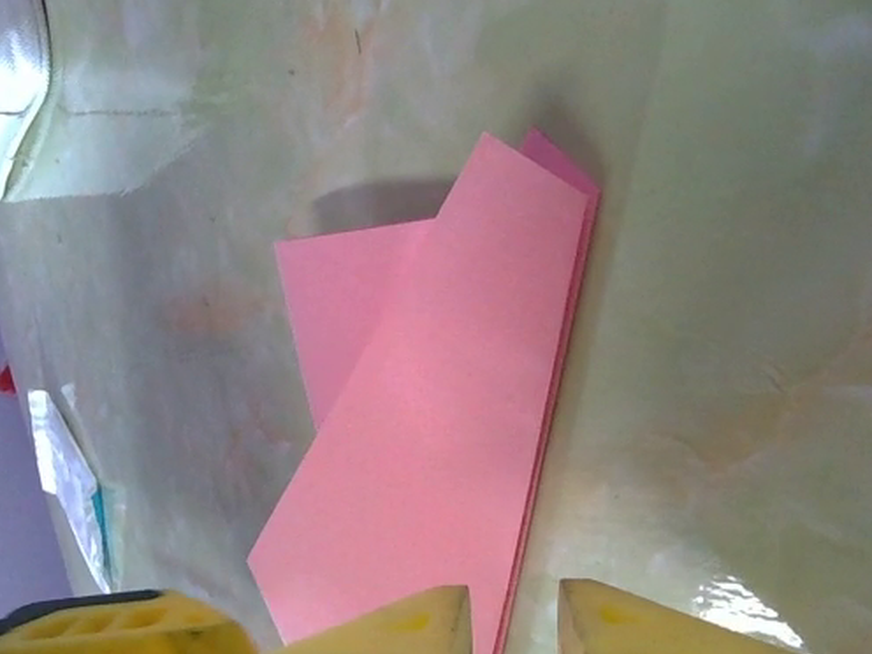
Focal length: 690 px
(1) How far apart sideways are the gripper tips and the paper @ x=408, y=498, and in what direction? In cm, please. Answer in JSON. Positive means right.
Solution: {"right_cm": -2.1}
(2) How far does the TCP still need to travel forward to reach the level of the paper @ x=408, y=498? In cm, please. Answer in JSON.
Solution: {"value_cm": 4.6}
